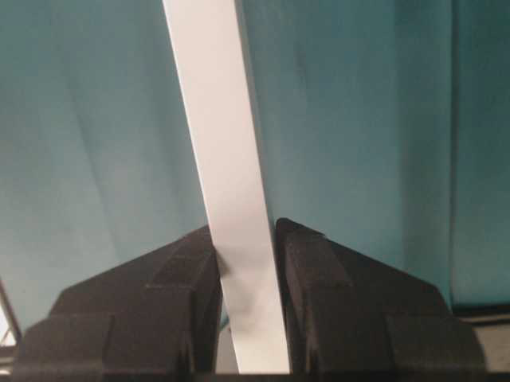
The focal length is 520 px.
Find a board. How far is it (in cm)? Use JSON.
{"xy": [215, 120], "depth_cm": 11.6}
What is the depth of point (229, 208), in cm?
12.3
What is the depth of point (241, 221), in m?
0.125
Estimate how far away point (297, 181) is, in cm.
48.8
